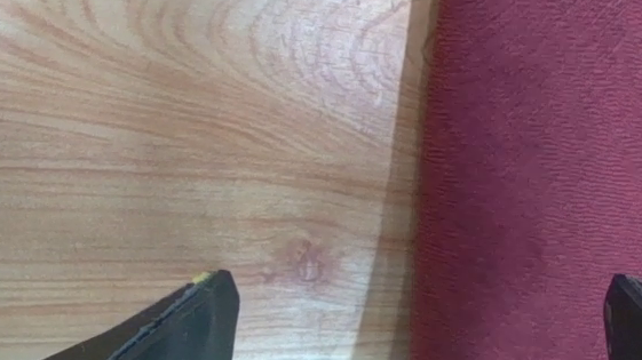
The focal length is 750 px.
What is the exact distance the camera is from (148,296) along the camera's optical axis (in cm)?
15.8

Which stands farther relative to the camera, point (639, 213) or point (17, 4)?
point (639, 213)

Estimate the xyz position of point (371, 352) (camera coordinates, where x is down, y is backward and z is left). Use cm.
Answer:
(4.2, -18.0, -1.3)

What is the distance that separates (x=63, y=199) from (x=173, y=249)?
0.076ft

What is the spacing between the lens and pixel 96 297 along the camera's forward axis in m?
0.154

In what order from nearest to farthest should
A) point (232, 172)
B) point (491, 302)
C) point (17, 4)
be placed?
point (17, 4) < point (232, 172) < point (491, 302)

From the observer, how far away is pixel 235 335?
153mm

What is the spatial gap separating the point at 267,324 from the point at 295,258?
0.054 feet

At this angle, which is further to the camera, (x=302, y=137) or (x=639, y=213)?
(x=639, y=213)

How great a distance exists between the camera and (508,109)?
17.0 cm

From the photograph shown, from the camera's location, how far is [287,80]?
6.10 inches

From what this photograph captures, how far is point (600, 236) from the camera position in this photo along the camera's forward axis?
0.188m

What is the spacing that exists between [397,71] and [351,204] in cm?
3.1

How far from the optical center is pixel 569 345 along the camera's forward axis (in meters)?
0.192

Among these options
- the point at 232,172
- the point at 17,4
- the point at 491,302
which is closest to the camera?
the point at 17,4

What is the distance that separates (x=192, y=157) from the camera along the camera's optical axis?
0.501 ft

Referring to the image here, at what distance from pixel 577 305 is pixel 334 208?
75 mm

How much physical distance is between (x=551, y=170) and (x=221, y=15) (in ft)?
0.284

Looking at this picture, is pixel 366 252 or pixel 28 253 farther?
pixel 366 252

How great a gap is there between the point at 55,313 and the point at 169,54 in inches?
2.19

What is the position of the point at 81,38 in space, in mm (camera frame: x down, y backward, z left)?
(-25, -140, 42)

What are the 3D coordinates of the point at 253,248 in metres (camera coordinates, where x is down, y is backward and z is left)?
(0.015, -0.162, 0.014)

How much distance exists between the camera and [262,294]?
0.166 m
